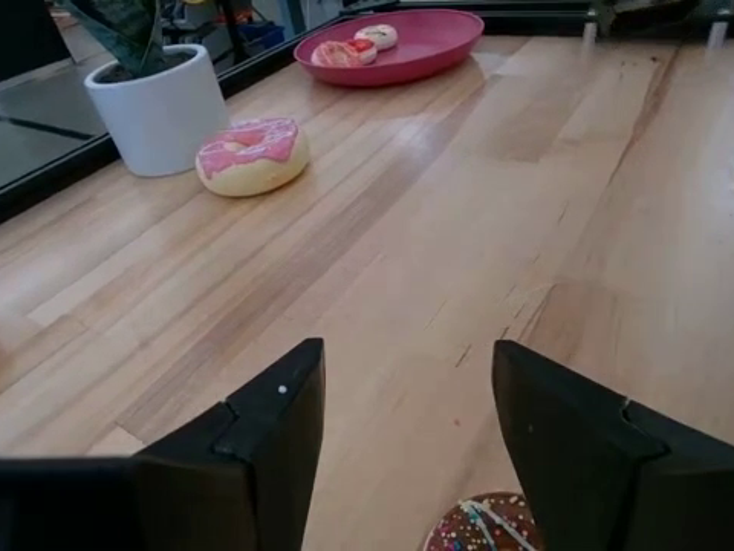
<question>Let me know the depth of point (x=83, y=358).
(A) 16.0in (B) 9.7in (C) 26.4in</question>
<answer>(B) 9.7in</answer>
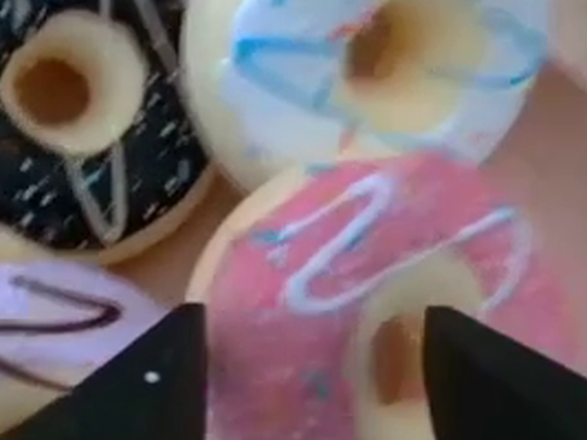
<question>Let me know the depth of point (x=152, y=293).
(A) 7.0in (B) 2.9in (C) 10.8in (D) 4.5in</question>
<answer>(A) 7.0in</answer>
